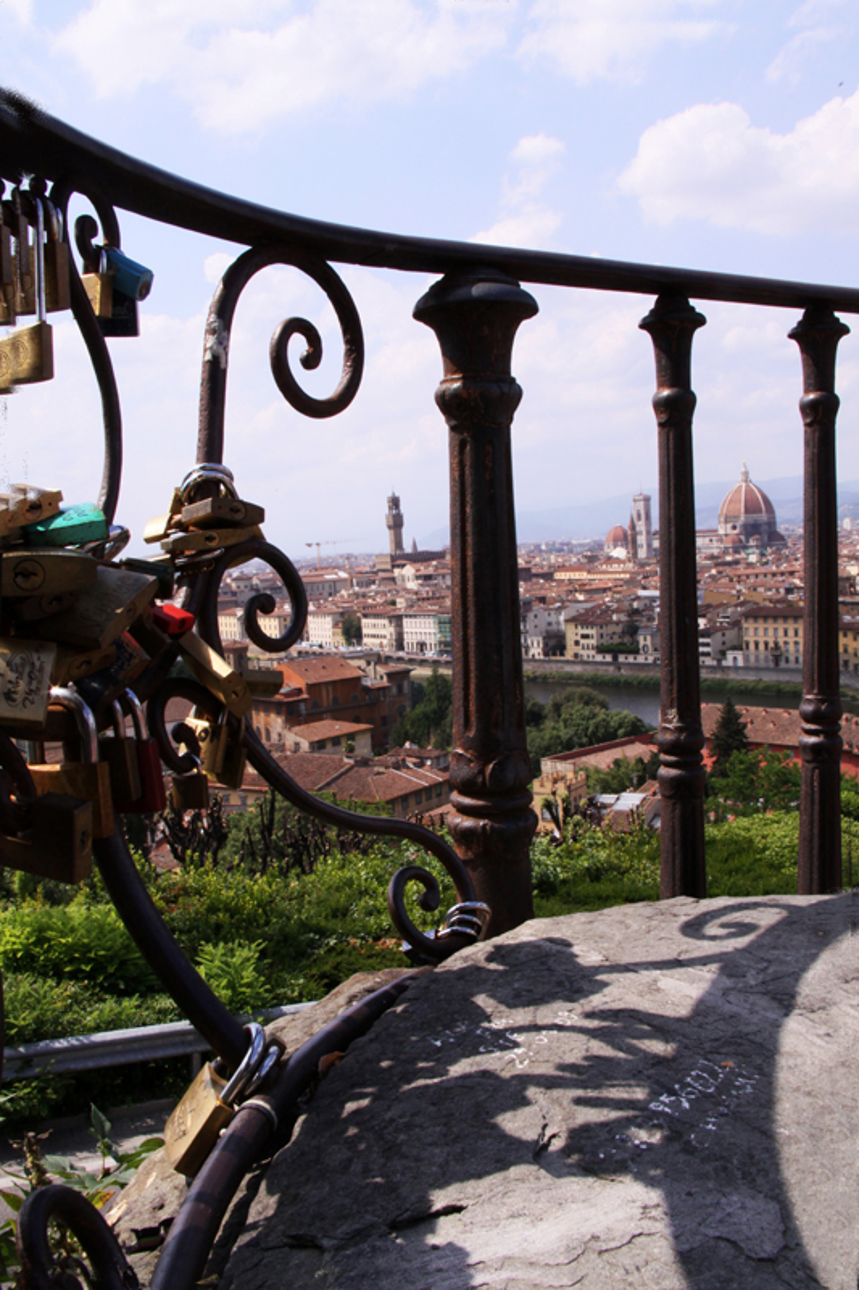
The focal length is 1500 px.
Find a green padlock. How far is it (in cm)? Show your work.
Pixel: (68, 528)
Edges: (21, 536), (107, 521)
Size in pixels = sqrt((107 - 21)^2 + (536 - 521)^2) = 87 px
Physical size ≈ 5.2 cm
Distance = focal length * physical size / size in pixels = 1500 * 5.2 / 87 = 89.7 cm
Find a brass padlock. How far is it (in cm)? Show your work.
Pixel: (81, 769)
Edges: (62, 687), (95, 836)
Size in pixels = sqrt((95 - 62)^2 + (836 - 687)^2) = 153 px
Physical size ≈ 9.1 cm
Distance = focal length * physical size / size in pixels = 1500 * 9.1 / 153 = 89.2 cm
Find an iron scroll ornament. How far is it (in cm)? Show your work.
Pixel: (290, 579)
Edges: (232, 265), (421, 957)
Size in pixels = sqrt((421 - 232)^2 + (957 - 265)^2) = 717 px
Physical size ≈ 58.4 cm
Distance = focal length * physical size / size in pixels = 1500 * 58.4 / 717 = 122.2 cm
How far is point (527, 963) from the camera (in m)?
1.305
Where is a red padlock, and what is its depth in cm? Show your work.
Pixel: (145, 766)
Edges: (132, 690), (149, 813)
Size in pixels = sqrt((149 - 132)^2 + (813 - 690)^2) = 124 px
Physical size ≈ 7.8 cm
Distance = focal length * physical size / size in pixels = 1500 * 7.8 / 124 = 94.4 cm
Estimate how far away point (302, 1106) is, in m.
1.118
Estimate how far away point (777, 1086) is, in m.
1.105
